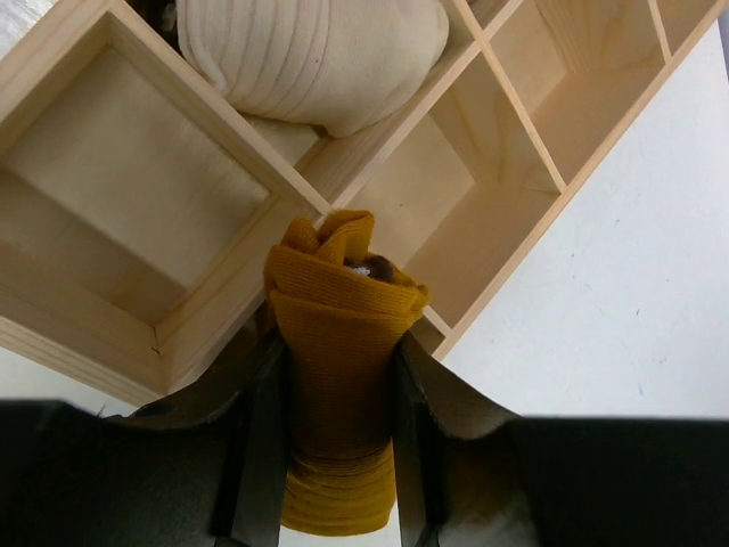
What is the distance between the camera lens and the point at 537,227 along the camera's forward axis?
0.599 feet

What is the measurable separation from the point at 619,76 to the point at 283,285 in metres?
0.184

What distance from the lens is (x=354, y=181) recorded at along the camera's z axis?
137mm

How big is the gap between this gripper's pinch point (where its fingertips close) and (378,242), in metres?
0.072

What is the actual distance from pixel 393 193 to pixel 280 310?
0.344 feet

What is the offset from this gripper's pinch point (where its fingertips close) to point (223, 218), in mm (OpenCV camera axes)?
(-48, -40, 24)

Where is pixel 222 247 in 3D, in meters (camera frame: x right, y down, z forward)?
(-0.056, -0.011, 0.177)

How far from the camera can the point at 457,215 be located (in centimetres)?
22.3

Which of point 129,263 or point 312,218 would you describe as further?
point 129,263

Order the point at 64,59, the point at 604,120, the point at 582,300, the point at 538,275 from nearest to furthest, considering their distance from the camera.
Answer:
the point at 64,59, the point at 604,120, the point at 538,275, the point at 582,300

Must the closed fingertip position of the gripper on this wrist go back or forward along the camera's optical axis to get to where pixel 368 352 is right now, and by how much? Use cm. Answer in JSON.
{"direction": "back", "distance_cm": 2.9}

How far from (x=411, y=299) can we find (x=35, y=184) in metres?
0.126

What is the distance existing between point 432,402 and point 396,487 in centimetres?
6.9

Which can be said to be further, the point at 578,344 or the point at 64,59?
the point at 578,344

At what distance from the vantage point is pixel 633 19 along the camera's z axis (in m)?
0.179

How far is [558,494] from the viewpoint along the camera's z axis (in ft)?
0.108

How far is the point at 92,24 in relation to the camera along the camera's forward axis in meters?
0.097

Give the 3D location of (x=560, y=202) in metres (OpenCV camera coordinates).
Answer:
(0.082, -0.031, 0.184)

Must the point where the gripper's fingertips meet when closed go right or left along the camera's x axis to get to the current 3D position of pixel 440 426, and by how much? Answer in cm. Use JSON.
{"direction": "right", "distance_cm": 1.7}

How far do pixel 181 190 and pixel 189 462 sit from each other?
130 mm

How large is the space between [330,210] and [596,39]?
158mm

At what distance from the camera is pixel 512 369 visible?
28.9 centimetres

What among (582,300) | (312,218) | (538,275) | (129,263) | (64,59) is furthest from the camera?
(582,300)

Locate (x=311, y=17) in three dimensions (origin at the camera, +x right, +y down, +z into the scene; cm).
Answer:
(-1.3, -6.5, 11.1)

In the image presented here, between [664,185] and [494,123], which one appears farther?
[664,185]

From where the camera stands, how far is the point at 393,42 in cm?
12.3

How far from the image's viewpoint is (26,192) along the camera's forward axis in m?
0.142
